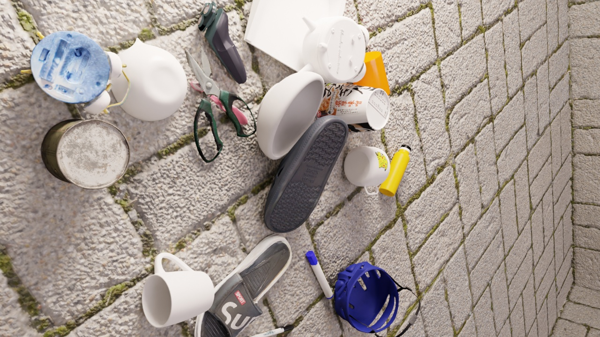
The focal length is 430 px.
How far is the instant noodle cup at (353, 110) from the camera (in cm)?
92.7
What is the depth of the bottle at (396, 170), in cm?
114.4
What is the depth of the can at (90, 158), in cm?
57.1
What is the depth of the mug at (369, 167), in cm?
100.0
